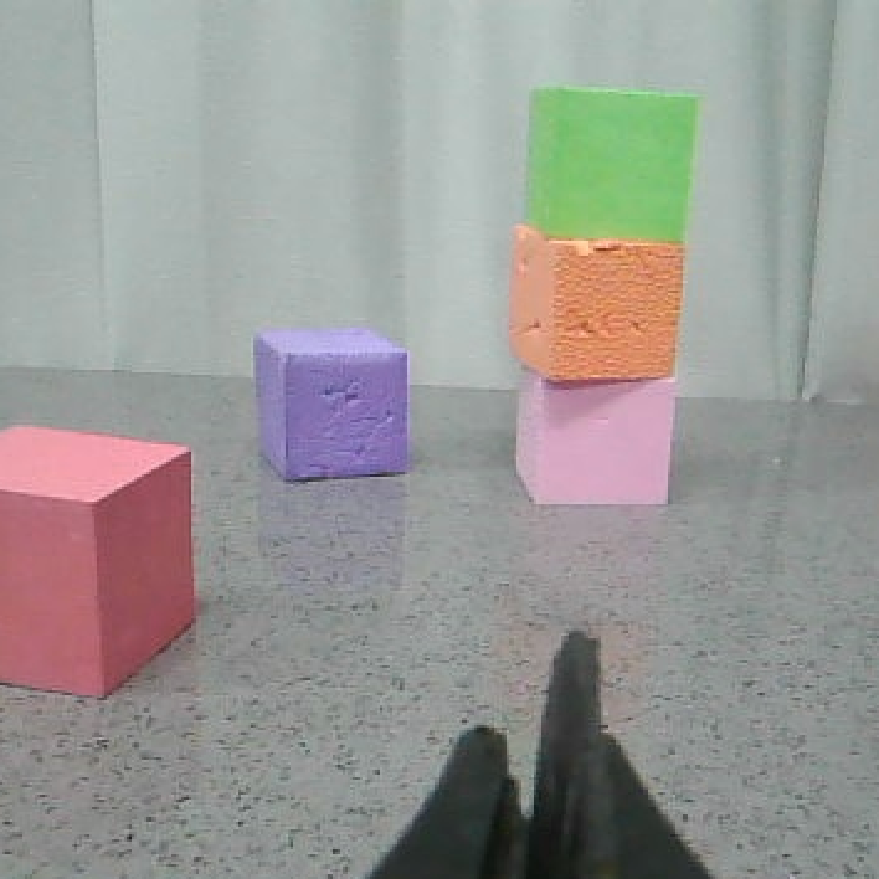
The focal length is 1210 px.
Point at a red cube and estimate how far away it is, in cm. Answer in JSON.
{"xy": [48, 535], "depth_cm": 34.2}
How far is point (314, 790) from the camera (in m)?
0.316
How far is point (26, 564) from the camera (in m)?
0.346
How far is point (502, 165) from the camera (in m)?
0.740
